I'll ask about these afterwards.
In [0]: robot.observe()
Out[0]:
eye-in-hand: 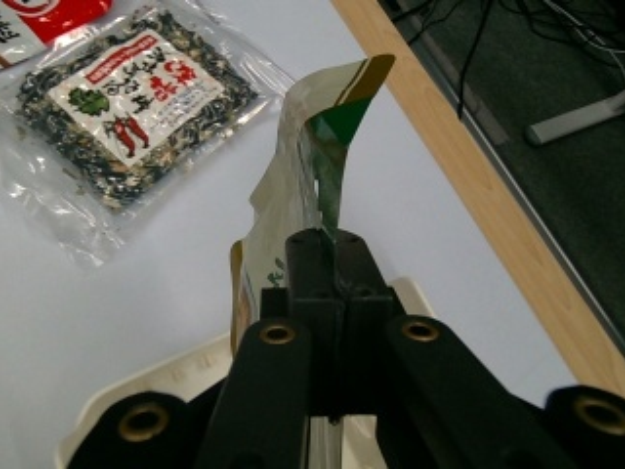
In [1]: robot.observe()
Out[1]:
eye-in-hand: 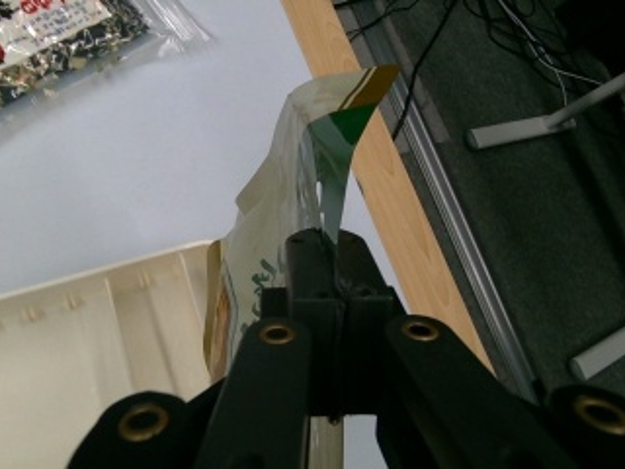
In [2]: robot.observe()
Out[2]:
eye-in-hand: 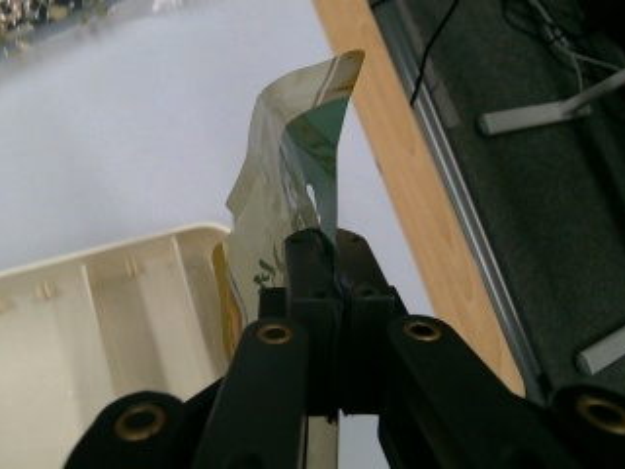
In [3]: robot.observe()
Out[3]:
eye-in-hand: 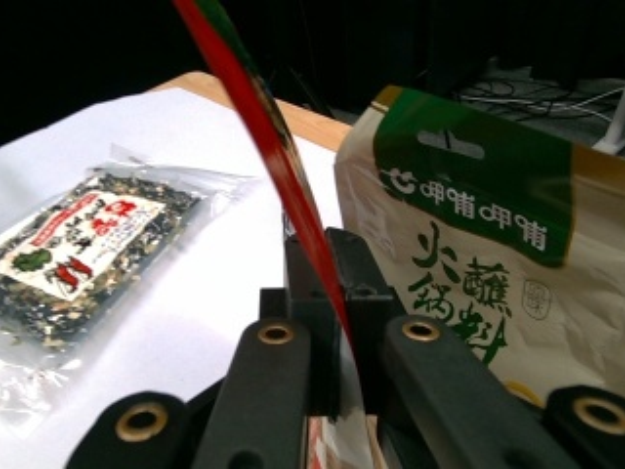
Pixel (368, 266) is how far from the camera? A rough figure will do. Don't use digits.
four inches
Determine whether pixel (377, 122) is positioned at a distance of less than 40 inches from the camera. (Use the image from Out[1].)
yes
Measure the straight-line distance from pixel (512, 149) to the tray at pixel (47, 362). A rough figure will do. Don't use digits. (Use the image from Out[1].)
sixty-two inches
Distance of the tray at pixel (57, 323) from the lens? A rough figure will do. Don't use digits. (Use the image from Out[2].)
ten inches
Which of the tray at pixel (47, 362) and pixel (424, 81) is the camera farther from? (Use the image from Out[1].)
pixel (424, 81)
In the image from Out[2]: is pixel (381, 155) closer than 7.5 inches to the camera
no
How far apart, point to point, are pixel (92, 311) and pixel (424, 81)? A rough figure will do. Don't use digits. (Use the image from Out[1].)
fifty-five inches
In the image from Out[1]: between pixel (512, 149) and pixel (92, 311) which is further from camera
pixel (512, 149)
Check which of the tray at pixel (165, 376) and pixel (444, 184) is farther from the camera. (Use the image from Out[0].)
pixel (444, 184)
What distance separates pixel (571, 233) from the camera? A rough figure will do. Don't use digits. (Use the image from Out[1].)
sixty inches
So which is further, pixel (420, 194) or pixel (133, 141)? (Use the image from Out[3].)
pixel (133, 141)
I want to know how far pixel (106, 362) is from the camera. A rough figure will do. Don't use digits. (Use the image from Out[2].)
ten inches
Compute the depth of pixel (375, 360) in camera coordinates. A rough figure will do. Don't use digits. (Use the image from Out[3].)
three inches
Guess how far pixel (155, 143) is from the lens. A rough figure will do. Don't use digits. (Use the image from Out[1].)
thirteen inches
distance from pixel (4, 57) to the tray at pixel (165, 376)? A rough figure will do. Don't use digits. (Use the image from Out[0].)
thirteen inches
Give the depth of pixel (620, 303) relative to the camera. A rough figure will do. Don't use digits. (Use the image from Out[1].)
sixty inches
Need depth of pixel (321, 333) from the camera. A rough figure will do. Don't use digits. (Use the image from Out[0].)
three inches
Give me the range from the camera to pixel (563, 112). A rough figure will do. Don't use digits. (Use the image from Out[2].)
fifty-nine inches
